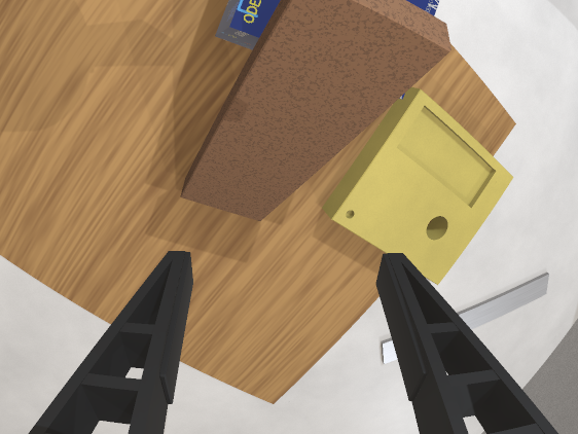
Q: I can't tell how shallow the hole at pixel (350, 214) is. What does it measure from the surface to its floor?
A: 0.003 m
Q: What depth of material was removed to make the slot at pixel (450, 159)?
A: 0.004 m
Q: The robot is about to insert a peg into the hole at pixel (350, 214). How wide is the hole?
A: 0.005 m
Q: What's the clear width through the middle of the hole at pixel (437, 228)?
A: 0.016 m
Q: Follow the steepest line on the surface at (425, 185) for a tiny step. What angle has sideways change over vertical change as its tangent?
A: 90°
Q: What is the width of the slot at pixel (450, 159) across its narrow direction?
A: 0.029 m
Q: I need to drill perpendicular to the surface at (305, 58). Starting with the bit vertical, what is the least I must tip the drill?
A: 48°
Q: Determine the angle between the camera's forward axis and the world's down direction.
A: 25°
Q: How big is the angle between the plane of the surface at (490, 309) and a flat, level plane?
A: 0°
